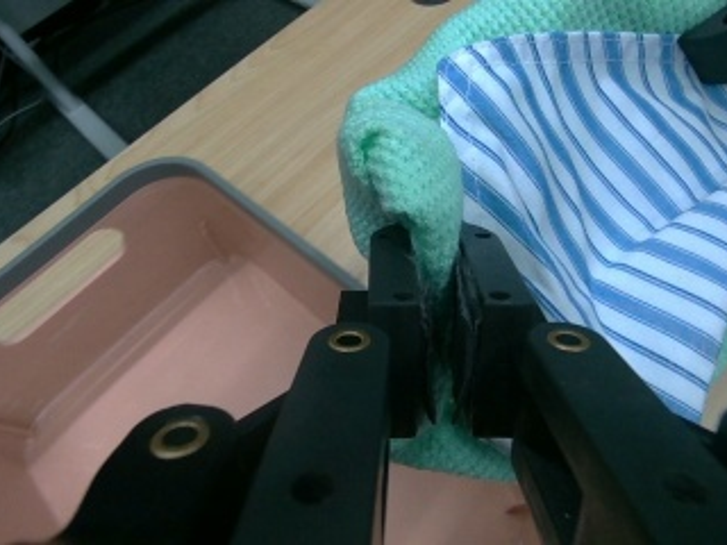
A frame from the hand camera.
In three-dimensional space, how far apart are the spot at (144, 284) and the pink tray at pixel (119, 341), in millimetres?
=> 41
Give the depth of the pink tray at pixel (119, 341) relative to the camera. (in millimetres)
=> 319
Depth reading at the spot at (298, 148), in millimetres?
=> 385
distance camera the spot at (319, 160)
(in millimetres)
=> 376
Is the camera closer to the spot at (67, 271) than to the spot at (632, 237)?
=> no
